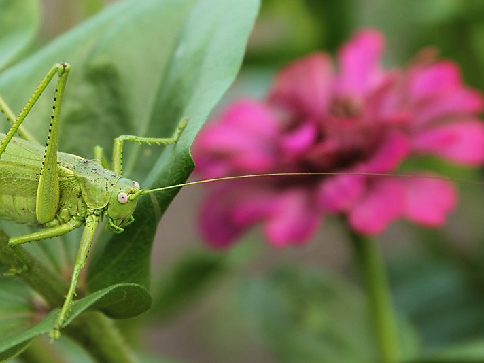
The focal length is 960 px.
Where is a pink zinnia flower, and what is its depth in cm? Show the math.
Location: (339, 143)
Edges: (202, 177), (483, 104)
Apparent size = √((483 − 202)² + (177 − 104)²) = 290 px
Actual size ≈ 5.7 cm
Depth = focal length × actual size / apparent size = 960 × 5.7 / 290 = 18.9 cm
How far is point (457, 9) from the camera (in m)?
0.238
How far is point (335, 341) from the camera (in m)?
0.203
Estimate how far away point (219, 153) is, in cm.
19.7
